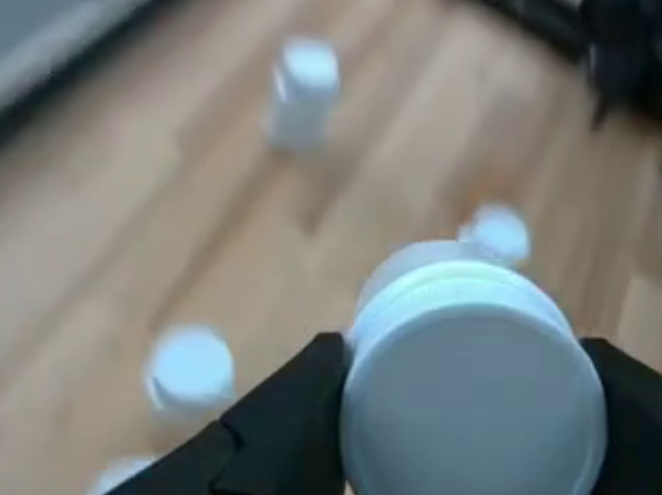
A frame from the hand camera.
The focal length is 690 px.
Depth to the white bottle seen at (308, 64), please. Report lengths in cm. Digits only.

44.0

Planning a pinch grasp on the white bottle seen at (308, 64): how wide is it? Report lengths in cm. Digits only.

4.1

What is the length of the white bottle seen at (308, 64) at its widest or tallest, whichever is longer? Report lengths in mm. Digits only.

74

